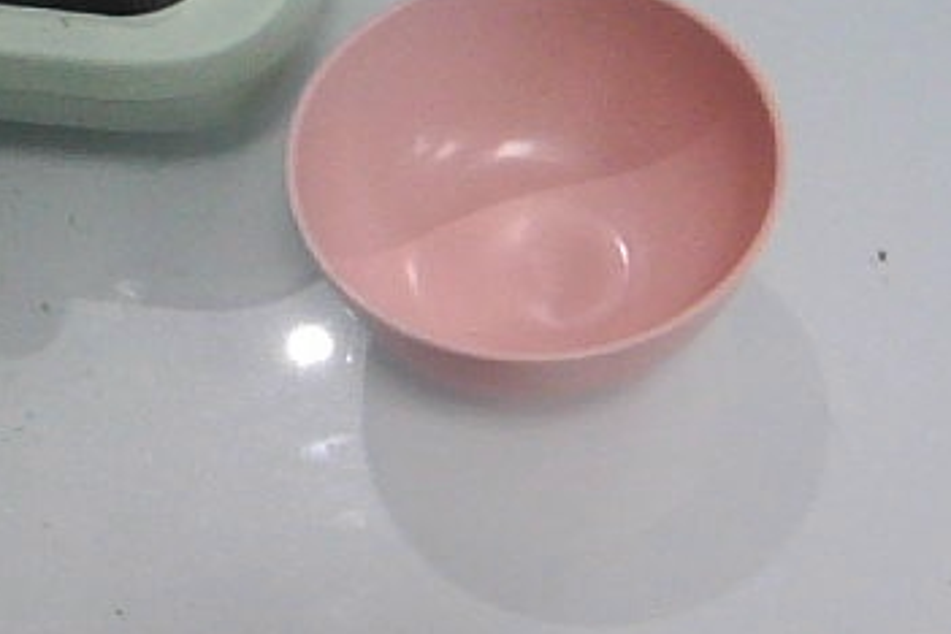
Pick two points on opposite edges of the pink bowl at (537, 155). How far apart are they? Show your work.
True size ≈ 13.2 cm
Edge pixels: (291, 166), (778, 166)
Size in the image = 778 - 291 = 487 px
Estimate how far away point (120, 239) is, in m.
0.42
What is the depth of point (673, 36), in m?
0.38
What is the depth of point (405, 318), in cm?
37.9
